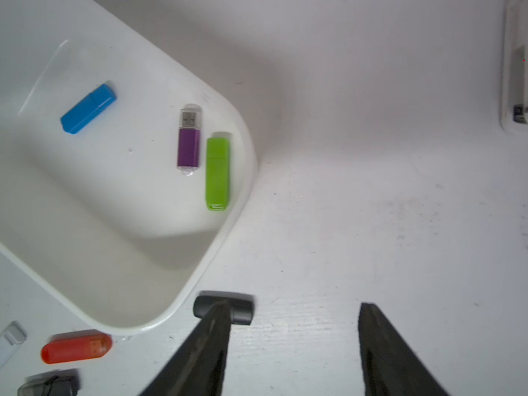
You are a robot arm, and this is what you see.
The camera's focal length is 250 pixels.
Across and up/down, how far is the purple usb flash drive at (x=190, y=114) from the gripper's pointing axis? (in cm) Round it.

The in-plane displacement from the gripper axis to the purple usb flash drive at (x=190, y=114) amounts to 8 centimetres left and 3 centimetres up.

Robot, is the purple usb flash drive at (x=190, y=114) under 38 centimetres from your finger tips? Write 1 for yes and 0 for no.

1

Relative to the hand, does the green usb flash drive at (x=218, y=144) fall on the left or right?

With respect to the fingers, the green usb flash drive at (x=218, y=144) is located on the left.

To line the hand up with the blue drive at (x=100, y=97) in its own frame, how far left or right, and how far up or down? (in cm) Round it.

The alignment correction needed for the blue drive at (x=100, y=97) in the tool frame is 17 centimetres left and 4 centimetres up.

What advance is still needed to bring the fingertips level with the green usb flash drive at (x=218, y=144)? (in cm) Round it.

Along the gripper's pointing direction, the green usb flash drive at (x=218, y=144) lies ahead of the fingertips by 14 centimetres.

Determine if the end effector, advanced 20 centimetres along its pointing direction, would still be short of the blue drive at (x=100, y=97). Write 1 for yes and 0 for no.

0

